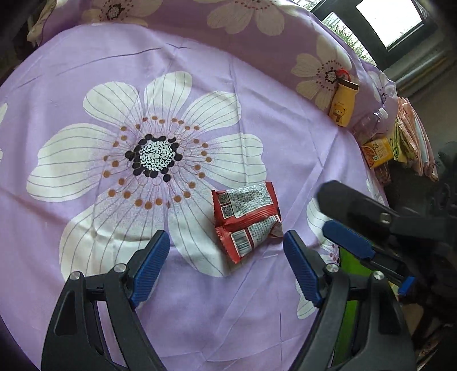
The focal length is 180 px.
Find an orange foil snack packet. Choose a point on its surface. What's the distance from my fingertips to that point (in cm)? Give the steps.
Where the fingertips would meet: pixel (228, 232), depth ≈ 13.1 cm
Orange foil snack packet: pixel (246, 213), depth ≈ 15.1 cm
Ahead = object depth − fingertip depth = 15.1 − 13.1 = 2.0 cm
Right of the fingertips ≈ 1.6 cm
Down from the fingertips ≈ -1.2 cm
Total distance = √(ahead² + right² + down²) = √(2.0² + 1.6² + (-1.2)²) = 2.8 cm
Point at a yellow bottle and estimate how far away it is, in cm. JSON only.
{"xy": [343, 102], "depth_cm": 37.1}
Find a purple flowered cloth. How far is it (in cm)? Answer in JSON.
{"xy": [122, 125], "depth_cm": 13.9}
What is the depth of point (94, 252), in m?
0.10
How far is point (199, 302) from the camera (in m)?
0.12
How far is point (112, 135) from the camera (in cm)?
13.1
